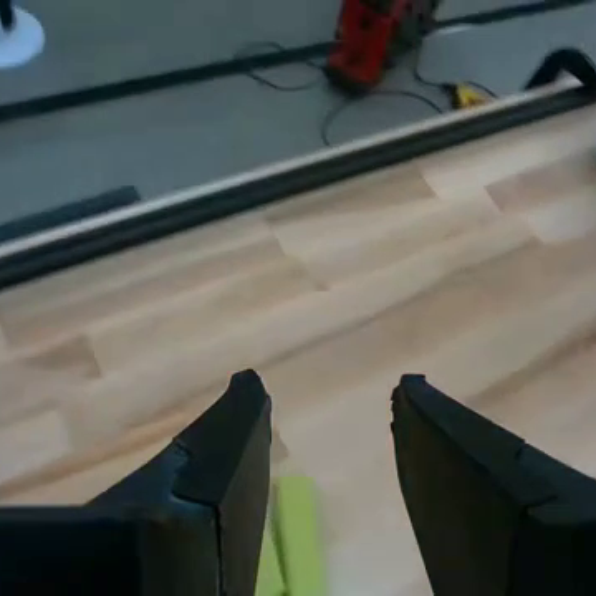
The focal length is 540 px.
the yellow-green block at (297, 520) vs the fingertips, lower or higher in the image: lower
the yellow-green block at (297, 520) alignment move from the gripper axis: left: 0.2cm, then down: 20.4cm
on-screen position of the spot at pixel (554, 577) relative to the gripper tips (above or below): below
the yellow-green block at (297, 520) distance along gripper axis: 19.1cm
